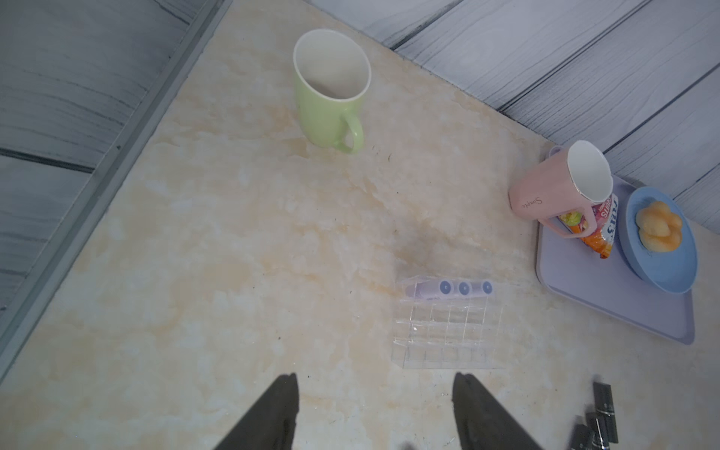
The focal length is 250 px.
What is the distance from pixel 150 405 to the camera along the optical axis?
0.240 metres

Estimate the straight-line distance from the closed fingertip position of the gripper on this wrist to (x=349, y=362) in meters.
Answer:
0.224

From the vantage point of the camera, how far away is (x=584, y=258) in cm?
43.9

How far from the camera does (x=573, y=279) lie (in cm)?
42.3

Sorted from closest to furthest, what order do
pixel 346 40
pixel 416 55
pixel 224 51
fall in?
pixel 346 40
pixel 224 51
pixel 416 55

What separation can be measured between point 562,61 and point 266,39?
0.433 m

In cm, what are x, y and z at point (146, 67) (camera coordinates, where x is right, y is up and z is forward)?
(-27.7, 20.1, 31.5)

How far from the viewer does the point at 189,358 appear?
25.6cm

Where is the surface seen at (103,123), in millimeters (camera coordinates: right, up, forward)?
(-301, 123, 286)

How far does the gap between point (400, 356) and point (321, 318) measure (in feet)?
0.359

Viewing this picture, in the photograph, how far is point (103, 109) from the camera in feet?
0.932

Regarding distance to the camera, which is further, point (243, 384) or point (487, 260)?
point (487, 260)

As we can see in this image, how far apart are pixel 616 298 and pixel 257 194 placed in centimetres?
60.6

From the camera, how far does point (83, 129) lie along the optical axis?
270 mm

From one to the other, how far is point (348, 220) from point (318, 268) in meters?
0.071

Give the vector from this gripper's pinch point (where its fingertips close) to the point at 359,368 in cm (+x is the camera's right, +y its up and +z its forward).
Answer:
(-1.1, -9.5, 20.6)

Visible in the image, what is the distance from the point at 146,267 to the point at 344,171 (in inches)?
9.61

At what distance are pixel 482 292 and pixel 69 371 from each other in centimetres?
39.3

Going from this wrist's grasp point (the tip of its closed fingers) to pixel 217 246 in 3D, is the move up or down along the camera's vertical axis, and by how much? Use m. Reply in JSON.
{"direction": "up", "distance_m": 0.042}

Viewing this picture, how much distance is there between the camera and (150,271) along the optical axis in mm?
261

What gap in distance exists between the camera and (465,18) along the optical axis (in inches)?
13.74

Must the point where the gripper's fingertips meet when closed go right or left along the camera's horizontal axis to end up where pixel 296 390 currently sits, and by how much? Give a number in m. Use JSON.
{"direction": "left", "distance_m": 0.027}

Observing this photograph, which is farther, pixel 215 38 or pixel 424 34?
pixel 424 34

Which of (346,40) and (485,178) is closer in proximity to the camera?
(346,40)

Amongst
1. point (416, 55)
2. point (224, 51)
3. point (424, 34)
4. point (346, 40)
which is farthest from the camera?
point (416, 55)

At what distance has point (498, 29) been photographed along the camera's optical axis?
1.162ft

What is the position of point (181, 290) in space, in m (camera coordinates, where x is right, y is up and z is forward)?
(-0.198, -0.051, 0.266)
